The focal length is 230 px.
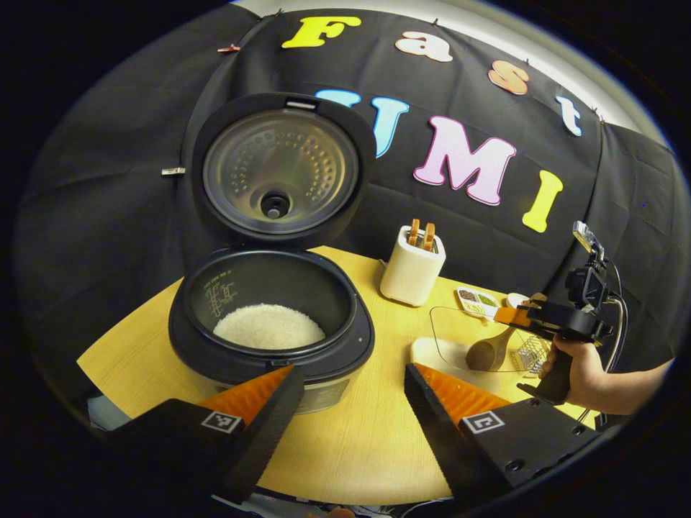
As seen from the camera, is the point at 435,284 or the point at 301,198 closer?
the point at 301,198

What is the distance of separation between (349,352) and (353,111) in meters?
0.291

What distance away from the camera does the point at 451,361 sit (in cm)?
37.6

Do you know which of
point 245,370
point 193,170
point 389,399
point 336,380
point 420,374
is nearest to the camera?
point 420,374

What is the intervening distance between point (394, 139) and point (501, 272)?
2.378 feet

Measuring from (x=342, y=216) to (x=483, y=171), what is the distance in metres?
0.659

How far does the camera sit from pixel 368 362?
367 mm

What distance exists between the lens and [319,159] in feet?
0.894

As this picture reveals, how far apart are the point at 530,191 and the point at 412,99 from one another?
606mm

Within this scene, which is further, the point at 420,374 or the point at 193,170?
the point at 193,170

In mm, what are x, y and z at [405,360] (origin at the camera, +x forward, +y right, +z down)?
(383, 111, 215)

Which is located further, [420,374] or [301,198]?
[301,198]

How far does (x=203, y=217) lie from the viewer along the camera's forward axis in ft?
0.917

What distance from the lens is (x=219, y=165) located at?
0.240 m

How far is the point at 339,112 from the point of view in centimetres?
20.8

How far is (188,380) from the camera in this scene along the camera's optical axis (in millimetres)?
229

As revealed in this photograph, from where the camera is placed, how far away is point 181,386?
8.46 inches

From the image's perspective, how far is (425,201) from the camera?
0.741 metres

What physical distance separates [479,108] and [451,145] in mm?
237

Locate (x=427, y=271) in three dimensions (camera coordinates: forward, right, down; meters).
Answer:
(0.511, 0.190, 0.033)

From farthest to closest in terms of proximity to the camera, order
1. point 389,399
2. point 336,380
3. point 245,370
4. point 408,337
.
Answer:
point 408,337 > point 389,399 > point 336,380 > point 245,370

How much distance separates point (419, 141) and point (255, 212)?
0.638 meters

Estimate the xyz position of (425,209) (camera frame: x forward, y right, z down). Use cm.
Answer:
(75.1, 27.8, -19.7)
